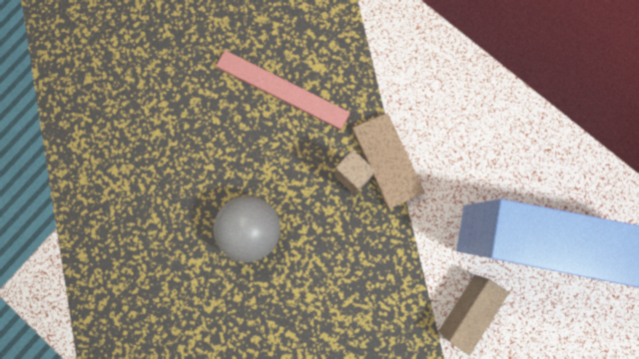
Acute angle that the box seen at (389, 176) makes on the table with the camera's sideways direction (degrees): 67
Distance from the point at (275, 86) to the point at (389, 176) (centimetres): 16
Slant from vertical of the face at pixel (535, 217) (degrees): 90
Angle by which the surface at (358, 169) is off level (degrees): 0
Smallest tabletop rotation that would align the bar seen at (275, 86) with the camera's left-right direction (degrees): 27
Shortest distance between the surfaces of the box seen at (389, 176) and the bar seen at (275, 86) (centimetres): 1
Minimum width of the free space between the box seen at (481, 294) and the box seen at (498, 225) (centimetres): 2
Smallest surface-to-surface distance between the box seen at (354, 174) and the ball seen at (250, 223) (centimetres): 7
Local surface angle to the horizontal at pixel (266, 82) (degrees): 0
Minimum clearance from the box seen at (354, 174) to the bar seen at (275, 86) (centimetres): 4
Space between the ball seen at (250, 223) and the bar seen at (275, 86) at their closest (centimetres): 11
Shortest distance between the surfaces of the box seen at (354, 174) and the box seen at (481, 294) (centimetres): 15
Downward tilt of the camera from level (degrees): 84
